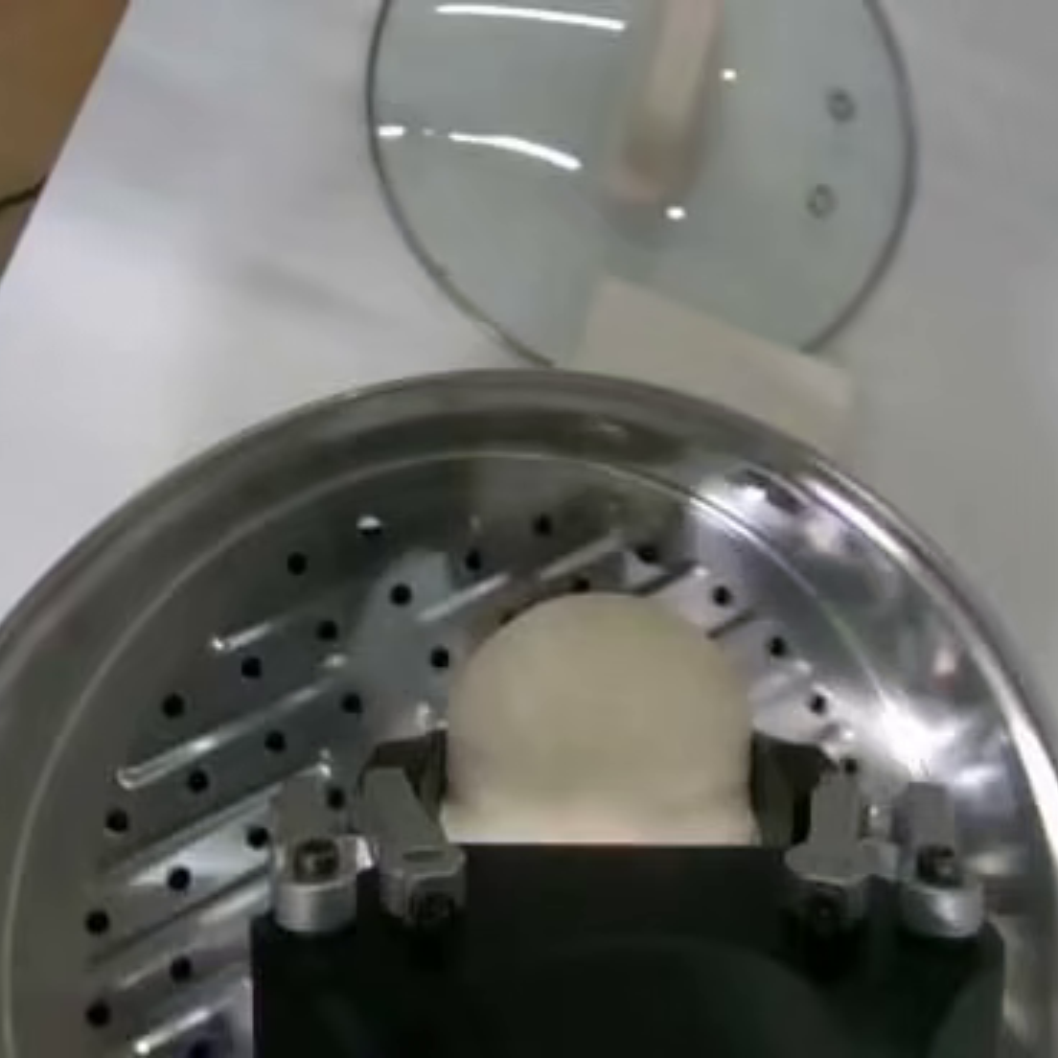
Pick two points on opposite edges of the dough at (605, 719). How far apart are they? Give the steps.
Physical size ≈ 7.3 cm
Edges: (451, 717), (750, 721)
Apparent size = sqrt((750 - 451)^2 + (721 - 717)^2) = 299 px
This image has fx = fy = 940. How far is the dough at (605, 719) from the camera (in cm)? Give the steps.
Distance from the camera = focal length * physical size / apparent size = 940 * 7.3 / 299 = 22.9 cm
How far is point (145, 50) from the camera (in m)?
0.45
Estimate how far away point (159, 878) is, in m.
0.27
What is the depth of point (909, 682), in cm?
27.8
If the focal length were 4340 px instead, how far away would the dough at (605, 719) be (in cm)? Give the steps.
Distance from the camera = focal length * physical size / apparent size = 4340 * 7.3 / 299 = 106.0 cm
